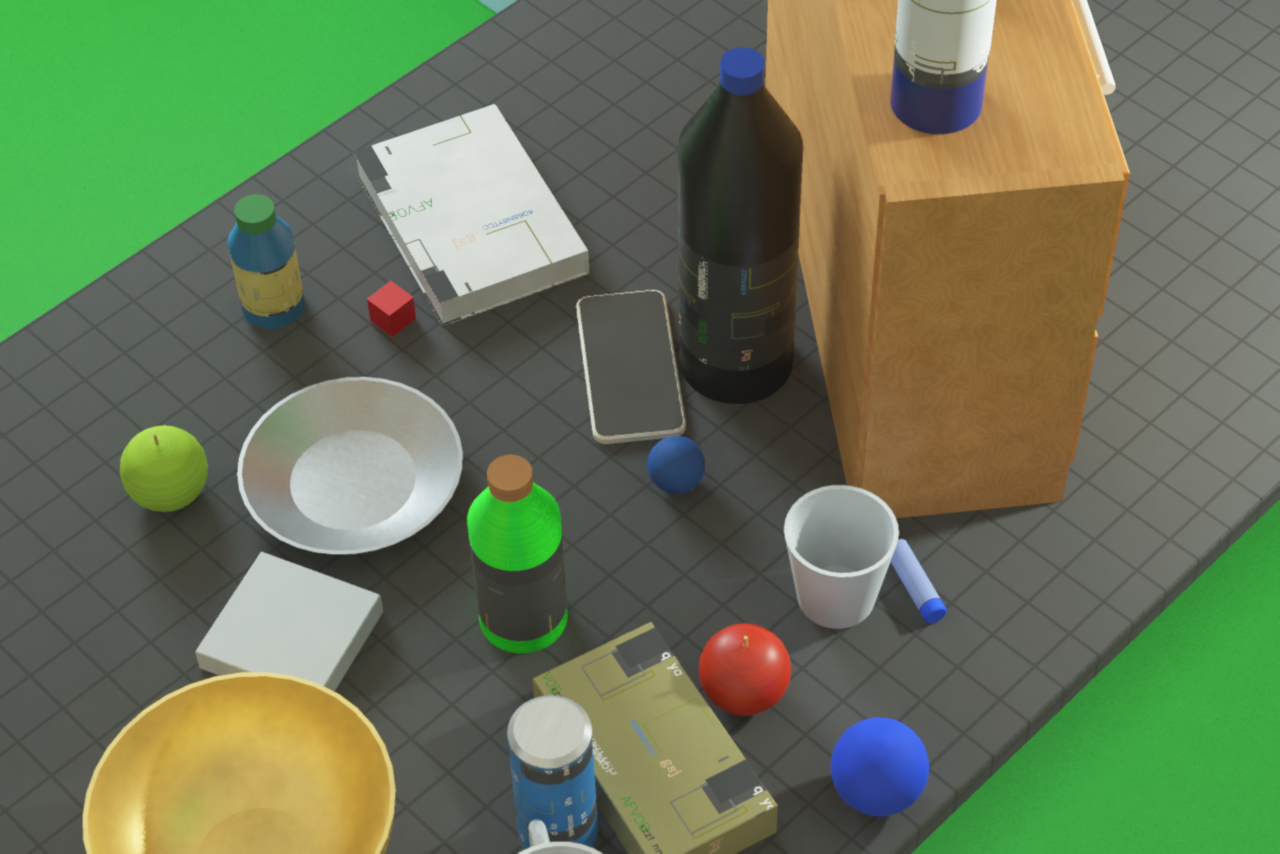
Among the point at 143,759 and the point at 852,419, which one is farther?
the point at 852,419

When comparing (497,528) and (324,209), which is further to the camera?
(324,209)

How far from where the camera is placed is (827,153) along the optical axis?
175.8cm

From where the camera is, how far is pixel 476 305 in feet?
6.35

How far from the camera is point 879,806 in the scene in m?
1.61

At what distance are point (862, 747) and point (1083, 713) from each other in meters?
1.16

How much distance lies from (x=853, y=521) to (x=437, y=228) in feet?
1.46

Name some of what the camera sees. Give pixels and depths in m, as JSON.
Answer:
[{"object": "ball", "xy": [676, 465], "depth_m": 1.792}, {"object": "can", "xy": [553, 770], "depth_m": 1.530}]

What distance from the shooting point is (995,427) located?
1.73 m

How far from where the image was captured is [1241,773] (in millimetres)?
2661

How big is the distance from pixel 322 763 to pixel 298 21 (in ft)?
6.50

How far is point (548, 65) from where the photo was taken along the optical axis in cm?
211.7

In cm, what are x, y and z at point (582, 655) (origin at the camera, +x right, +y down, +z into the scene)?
(-4.0, 15.7, 169.1)

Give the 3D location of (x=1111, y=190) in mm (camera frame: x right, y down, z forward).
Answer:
(299, -150, 1557)

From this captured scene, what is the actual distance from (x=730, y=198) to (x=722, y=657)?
1.040 ft

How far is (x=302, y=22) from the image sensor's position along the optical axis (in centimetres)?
344.5

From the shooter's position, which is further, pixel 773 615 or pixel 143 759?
pixel 773 615

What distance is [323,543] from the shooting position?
1779 millimetres
